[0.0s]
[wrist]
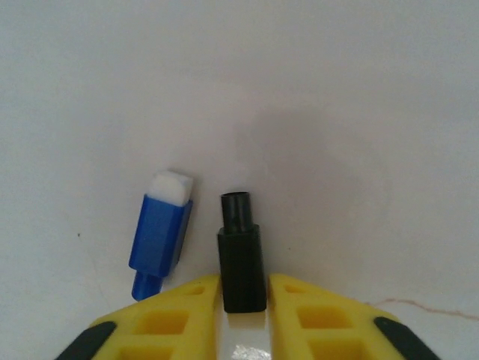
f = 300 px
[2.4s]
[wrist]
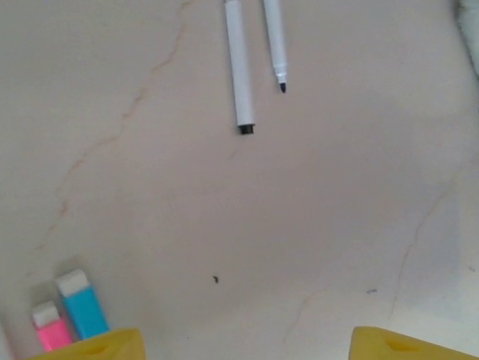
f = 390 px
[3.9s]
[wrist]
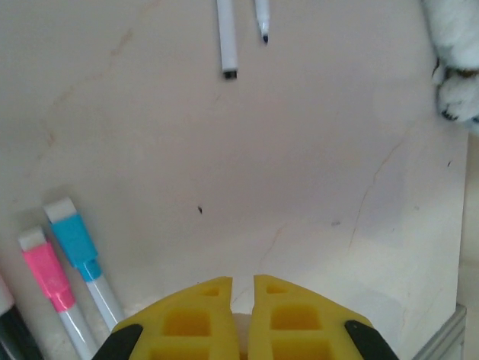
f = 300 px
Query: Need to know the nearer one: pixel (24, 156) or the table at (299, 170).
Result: Pixel (24, 156).
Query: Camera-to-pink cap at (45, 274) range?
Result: About 13.2 cm.
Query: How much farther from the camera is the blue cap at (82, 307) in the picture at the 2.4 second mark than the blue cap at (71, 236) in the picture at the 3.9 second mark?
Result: 2.7 cm.
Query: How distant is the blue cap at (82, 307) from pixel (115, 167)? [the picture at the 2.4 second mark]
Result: About 6.5 cm.
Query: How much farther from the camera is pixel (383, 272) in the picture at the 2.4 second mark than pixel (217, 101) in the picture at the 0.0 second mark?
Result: 21.5 cm.
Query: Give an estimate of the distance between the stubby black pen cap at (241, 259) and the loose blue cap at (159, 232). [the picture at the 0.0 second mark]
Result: About 2.5 cm.
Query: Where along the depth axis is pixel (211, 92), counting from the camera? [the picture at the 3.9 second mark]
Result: About 18.5 cm.
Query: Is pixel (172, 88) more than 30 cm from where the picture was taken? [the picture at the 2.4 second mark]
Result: No.
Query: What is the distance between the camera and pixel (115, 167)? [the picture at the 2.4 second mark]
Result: About 18.5 cm.
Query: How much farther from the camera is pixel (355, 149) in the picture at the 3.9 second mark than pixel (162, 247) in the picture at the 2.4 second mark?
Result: 8.5 cm.
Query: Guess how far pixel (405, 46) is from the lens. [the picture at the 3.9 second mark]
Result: About 31.8 cm.
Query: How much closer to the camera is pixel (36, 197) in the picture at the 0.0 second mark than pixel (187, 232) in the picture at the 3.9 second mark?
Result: 8.3 cm.
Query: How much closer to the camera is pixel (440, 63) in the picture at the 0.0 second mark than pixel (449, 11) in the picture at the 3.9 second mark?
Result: 23.2 cm.
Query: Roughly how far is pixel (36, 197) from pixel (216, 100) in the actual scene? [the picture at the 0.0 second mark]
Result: About 7.2 cm.
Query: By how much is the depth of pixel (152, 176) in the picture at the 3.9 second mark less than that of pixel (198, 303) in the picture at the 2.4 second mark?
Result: 4.1 cm.
